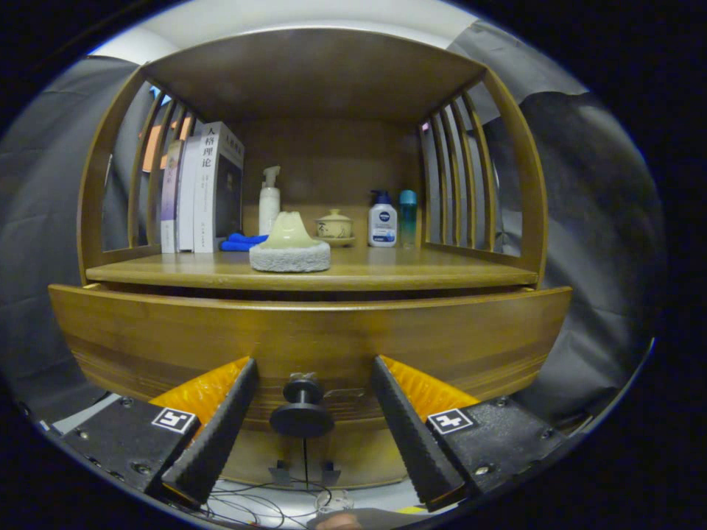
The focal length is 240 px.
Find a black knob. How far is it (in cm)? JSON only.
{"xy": [301, 418], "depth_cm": 10.4}
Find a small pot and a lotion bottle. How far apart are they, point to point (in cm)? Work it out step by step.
Small pot: at (333, 225), depth ≈ 42.1 cm
Lotion bottle: at (269, 207), depth ≈ 44.4 cm
Gap in the image plane ≈ 13.4 cm
Depth gap = 44.4 - 42.1 = 2.3 cm
Total distance = sqrt(gap in the image plane^2 + depth gap^2) = sqrt(13.4^2 + 2.3^2) = 13.6 cm
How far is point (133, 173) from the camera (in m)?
0.251
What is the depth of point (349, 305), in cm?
14.1
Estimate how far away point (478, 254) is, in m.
0.290
